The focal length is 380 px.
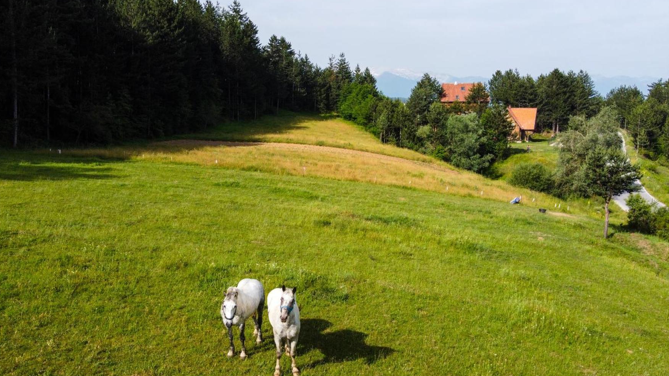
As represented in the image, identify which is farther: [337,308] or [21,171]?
[21,171]

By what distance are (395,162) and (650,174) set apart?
165 feet

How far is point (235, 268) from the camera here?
44.1 ft

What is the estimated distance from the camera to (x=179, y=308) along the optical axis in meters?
10.9

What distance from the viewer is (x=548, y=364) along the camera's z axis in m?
10.6

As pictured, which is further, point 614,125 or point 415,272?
point 614,125

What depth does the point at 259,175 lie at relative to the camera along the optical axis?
121 ft

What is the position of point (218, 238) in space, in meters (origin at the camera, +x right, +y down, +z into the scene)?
(-5.27, 2.29, 17.03)

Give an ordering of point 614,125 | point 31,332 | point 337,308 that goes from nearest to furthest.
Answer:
point 31,332 < point 337,308 < point 614,125

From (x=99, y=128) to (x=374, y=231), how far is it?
45.3m

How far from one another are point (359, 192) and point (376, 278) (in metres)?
19.6

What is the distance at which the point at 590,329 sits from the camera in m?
13.1

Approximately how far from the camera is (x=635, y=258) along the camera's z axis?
2668cm

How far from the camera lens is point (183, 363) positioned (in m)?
8.73

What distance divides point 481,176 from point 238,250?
192 ft

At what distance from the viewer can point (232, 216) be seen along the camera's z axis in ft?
67.8

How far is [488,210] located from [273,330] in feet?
95.5

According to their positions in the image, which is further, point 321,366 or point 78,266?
point 78,266

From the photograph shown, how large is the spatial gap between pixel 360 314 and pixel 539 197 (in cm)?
4638

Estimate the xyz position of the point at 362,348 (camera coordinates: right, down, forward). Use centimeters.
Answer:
(76, 433, 1009)

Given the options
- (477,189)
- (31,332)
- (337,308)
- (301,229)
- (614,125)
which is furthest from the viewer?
(614,125)

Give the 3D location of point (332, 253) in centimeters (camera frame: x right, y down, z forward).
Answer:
(-7, 304, 1724)

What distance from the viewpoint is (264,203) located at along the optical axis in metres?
24.9
